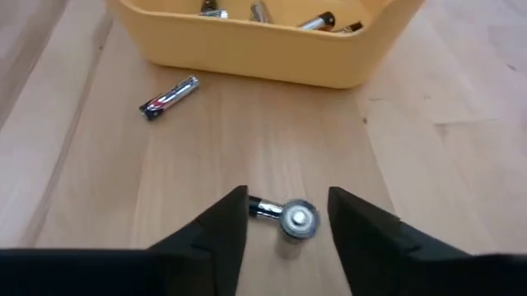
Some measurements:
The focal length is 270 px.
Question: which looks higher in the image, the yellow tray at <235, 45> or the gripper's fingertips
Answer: The yellow tray at <235, 45> is higher in the image.

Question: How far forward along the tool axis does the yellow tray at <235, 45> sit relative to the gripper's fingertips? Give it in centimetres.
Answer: 7.9cm along the approach axis.

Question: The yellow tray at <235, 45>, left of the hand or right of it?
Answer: Easy: left.

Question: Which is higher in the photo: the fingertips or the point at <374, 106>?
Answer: The point at <374, 106> is higher in the photo.

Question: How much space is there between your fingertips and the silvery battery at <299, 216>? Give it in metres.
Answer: 0.018m.

